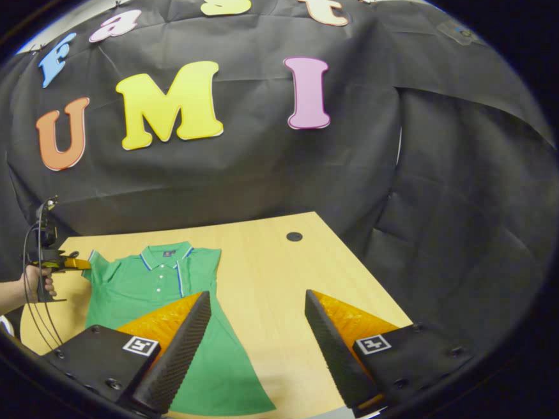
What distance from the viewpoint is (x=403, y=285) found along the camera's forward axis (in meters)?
0.771

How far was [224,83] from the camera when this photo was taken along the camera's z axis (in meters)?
0.508

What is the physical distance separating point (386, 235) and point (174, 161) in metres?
0.944

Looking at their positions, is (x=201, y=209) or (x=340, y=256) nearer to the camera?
(x=340, y=256)

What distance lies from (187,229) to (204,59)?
693mm

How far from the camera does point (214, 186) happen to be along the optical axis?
0.661 m

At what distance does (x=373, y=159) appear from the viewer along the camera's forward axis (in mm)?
744

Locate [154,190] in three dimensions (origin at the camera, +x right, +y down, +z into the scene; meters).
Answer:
(-0.428, -0.076, 0.603)

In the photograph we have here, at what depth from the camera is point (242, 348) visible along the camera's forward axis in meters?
0.302

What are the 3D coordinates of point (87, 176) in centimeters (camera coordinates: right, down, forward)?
(-69.1, -13.8, 48.4)

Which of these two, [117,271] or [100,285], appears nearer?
[100,285]

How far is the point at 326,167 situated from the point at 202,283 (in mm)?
595

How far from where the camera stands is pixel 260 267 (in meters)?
0.531

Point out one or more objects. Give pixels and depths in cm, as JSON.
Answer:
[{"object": "green polo shirt", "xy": [145, 287], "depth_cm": 41.7}]

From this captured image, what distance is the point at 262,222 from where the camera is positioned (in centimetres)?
75.5

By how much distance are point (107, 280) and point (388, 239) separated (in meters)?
1.106

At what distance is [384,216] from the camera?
0.859 meters

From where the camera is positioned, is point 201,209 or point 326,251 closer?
point 326,251
